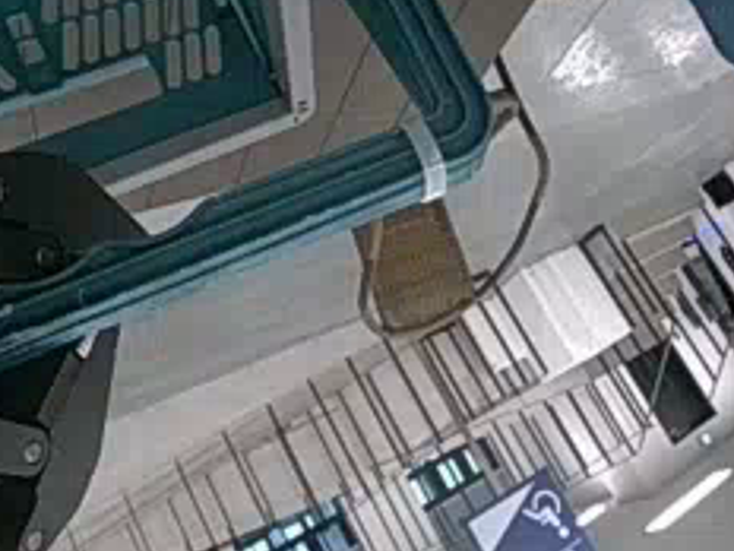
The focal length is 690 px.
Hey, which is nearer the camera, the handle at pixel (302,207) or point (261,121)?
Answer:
The handle at pixel (302,207).
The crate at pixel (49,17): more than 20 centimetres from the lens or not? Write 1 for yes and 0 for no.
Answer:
1
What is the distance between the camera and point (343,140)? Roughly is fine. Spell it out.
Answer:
Seventy-one centimetres.
